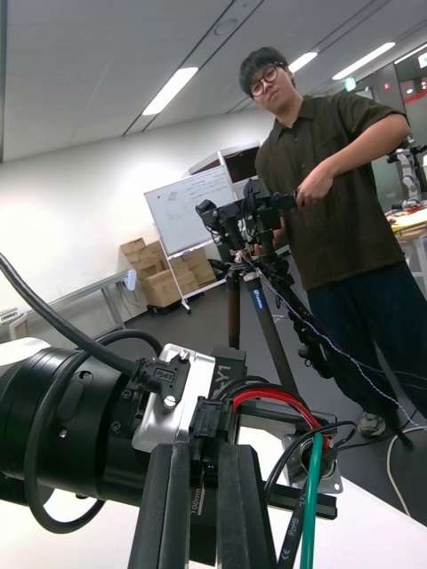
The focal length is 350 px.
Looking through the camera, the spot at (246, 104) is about 571.2cm away.
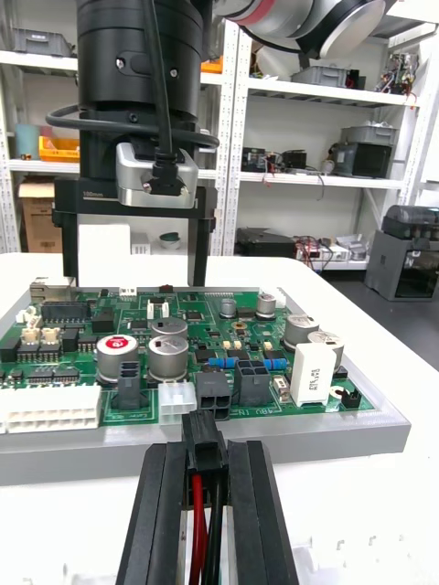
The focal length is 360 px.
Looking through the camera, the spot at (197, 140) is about 23.4cm away.
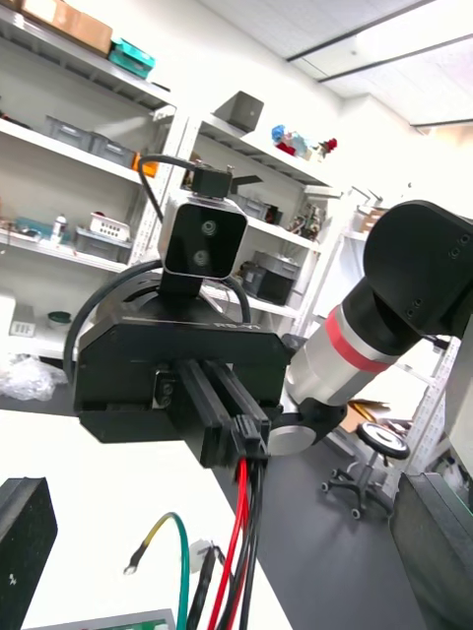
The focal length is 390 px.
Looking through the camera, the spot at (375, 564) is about 215.4cm away.
